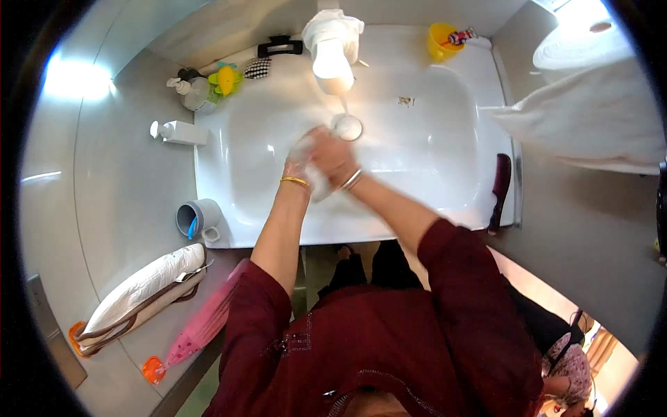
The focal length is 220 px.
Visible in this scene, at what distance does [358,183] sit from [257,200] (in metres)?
0.309

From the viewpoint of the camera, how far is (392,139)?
561 millimetres

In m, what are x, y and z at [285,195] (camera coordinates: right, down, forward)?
(-0.107, -0.026, 0.362)

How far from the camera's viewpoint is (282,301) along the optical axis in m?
0.289

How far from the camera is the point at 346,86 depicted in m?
0.236

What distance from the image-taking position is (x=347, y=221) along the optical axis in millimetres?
433

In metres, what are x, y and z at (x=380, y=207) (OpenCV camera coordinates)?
(0.056, -0.005, 0.355)

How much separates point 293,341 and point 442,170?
0.467 metres

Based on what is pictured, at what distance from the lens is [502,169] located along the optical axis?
15.81 inches

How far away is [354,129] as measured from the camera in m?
0.544

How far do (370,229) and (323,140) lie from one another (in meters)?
0.194

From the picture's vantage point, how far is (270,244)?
1.092ft

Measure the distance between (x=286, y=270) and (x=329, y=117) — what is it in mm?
426

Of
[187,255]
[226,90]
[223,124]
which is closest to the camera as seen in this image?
[187,255]

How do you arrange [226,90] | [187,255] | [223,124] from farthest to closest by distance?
1. [223,124]
2. [226,90]
3. [187,255]

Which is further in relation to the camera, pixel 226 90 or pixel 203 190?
pixel 203 190

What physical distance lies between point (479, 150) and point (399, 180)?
0.726 feet

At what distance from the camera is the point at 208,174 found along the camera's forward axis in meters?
0.461

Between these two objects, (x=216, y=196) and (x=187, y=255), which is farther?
(x=216, y=196)

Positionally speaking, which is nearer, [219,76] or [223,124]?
[219,76]

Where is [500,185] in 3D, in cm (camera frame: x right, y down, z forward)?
(36.3, -6.0, 40.9)

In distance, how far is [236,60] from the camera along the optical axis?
0.403 m

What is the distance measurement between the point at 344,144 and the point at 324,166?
0.166 ft
